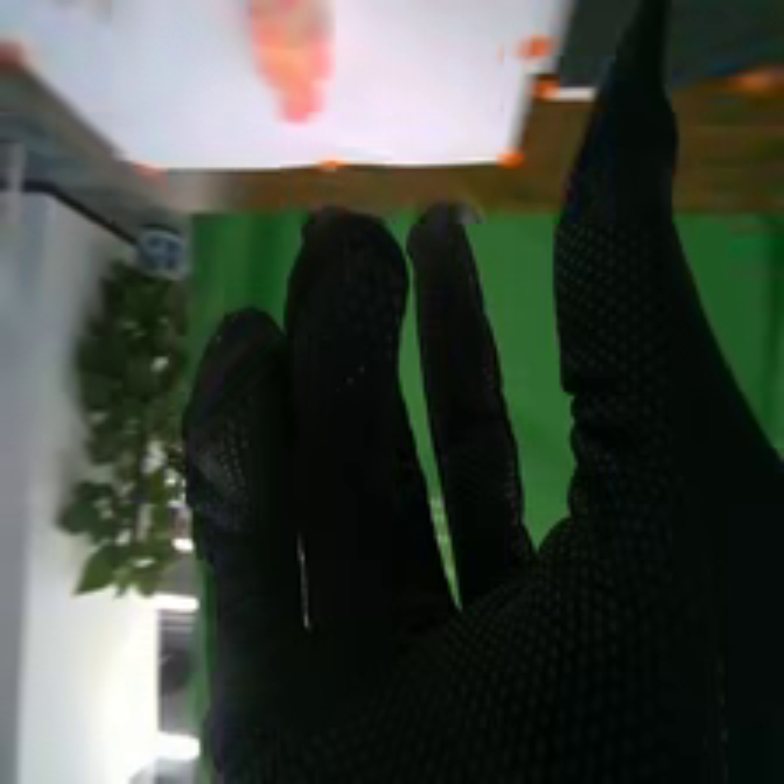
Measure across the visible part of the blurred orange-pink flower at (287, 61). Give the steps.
Physical span: about 3.8 cm
Edges: (257, 61), (330, 61)
Apparent span = 330 - 257 = 73 px
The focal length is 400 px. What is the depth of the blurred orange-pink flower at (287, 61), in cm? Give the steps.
Depth = focal length * physical span / apparent span = 400 * 3.8 / 73 = 20.8 cm
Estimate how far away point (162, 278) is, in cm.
268.5
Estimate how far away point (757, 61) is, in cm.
21.1
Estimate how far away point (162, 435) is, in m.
2.712
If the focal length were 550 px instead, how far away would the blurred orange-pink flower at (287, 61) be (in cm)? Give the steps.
Depth = focal length * physical span / apparent span = 550 * 3.8 / 73 = 28.6 cm
